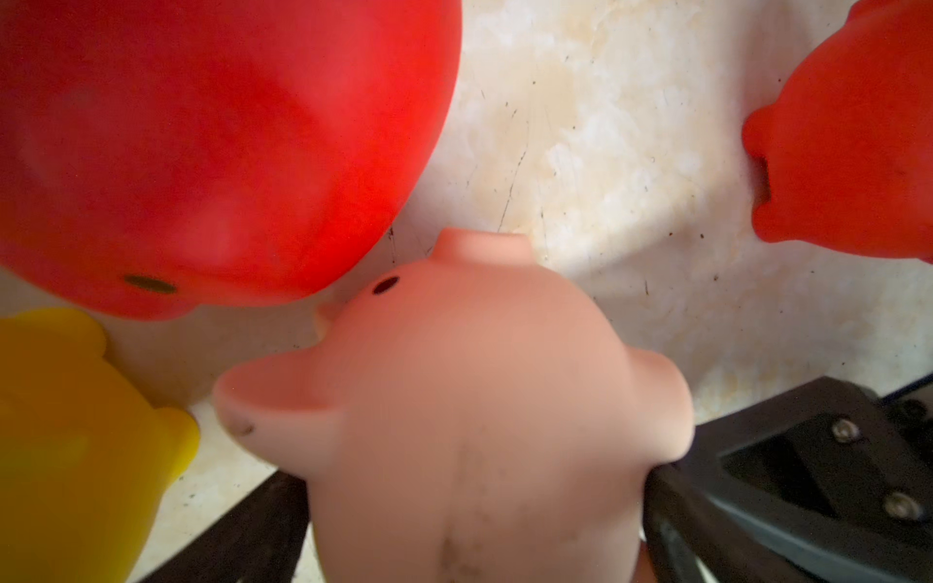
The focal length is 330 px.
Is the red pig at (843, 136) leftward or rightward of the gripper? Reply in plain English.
Right!
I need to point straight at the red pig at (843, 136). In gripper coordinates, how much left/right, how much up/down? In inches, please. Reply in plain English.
Go 6.9 inches right and 3.1 inches up.
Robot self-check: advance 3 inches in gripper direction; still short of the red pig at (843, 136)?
yep
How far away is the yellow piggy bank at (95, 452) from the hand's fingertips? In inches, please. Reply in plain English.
approx 3.8 inches
